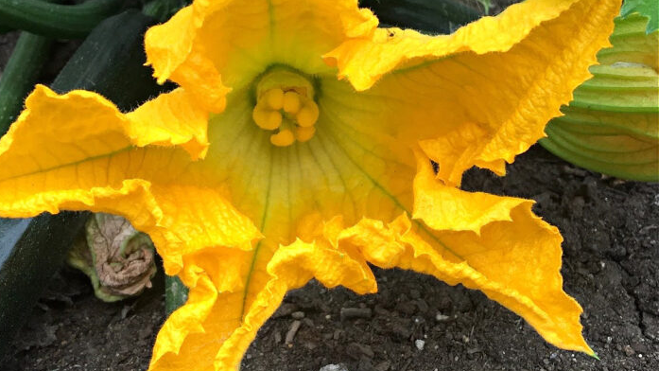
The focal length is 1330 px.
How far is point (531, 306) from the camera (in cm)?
41.2
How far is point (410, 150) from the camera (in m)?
0.459
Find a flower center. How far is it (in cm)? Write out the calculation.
Location: (286, 106)
Edges: (277, 67), (293, 142)
Span in pixels = √((293 − 277)² + (142 − 67)²) = 77 px
Real span ≈ 2.7 cm
Distance from the camera = focal length × real span / span in pixels = 1330 × 2.7 / 77 = 46.6 cm
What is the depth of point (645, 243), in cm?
54.3
